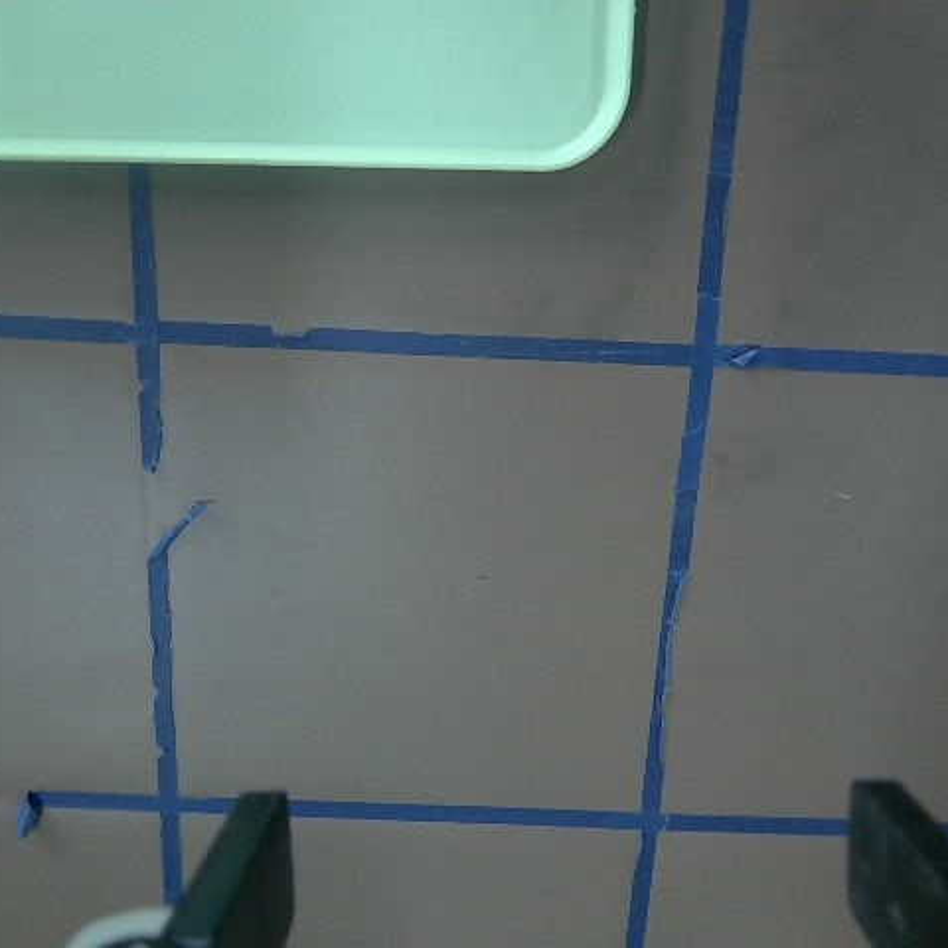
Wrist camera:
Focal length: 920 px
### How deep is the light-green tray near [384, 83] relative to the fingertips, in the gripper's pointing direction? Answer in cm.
23.4 centimeters

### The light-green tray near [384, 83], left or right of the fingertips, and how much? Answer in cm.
5.9 centimeters to the left

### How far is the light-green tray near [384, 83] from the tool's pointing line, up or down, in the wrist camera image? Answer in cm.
19.5 centimeters up

